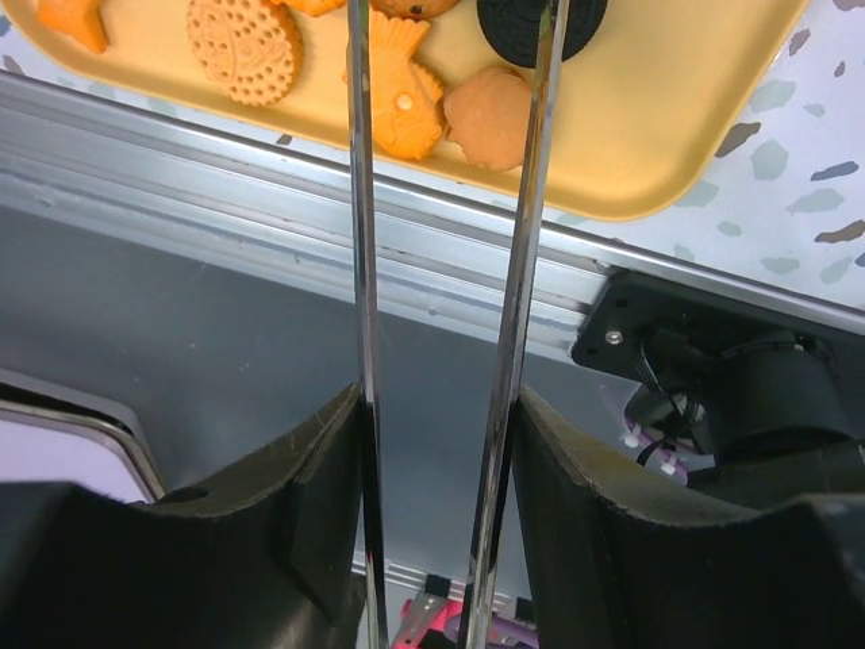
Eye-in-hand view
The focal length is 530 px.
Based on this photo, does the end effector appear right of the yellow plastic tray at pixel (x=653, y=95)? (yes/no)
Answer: No.
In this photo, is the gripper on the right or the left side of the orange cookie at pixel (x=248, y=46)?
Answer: right
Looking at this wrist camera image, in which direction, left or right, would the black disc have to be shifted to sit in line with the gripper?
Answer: left
